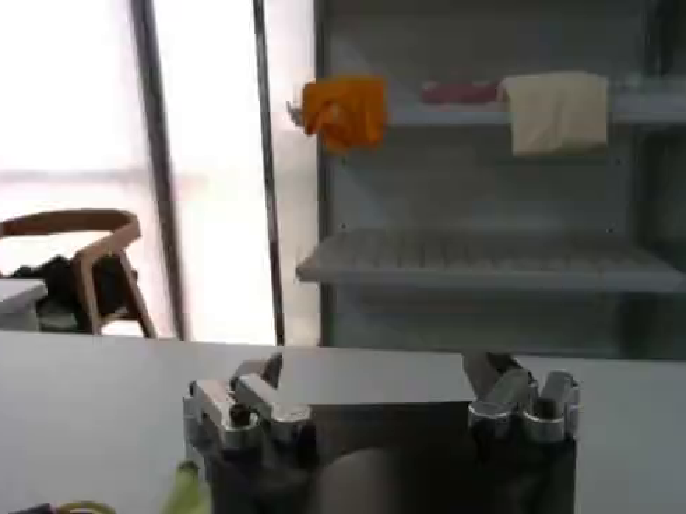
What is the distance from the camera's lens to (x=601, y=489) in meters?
0.33

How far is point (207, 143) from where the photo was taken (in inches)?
67.62

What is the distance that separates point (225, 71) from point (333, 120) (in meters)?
0.82

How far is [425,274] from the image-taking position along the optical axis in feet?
3.44

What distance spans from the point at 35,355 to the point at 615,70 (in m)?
1.44

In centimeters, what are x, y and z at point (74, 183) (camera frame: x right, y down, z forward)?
(-107.5, -29.3, 190.5)

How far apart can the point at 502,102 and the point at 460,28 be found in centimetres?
40.9

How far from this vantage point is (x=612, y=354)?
53.57 inches

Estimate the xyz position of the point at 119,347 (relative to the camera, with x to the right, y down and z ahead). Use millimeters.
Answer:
(-284, 115, 599)

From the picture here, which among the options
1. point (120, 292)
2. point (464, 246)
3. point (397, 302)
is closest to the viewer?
point (464, 246)

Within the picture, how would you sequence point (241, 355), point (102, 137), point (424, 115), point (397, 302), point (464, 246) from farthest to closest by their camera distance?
1. point (102, 137)
2. point (397, 302)
3. point (464, 246)
4. point (424, 115)
5. point (241, 355)

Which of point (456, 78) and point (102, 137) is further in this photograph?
point (102, 137)

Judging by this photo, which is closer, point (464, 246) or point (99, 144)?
point (464, 246)

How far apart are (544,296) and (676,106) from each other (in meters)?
0.62

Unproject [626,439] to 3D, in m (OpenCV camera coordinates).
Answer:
(0.244, 0.157, 0.381)

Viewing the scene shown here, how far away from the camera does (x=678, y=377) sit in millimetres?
469

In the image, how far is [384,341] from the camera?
4.886 feet

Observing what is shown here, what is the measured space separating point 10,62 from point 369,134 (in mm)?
1625

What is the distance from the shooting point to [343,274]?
1.09 m

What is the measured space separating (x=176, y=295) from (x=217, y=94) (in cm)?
80.2

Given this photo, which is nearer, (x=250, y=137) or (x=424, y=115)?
(x=424, y=115)

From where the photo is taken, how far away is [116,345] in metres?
0.60

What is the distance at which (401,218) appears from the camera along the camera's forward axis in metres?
1.42
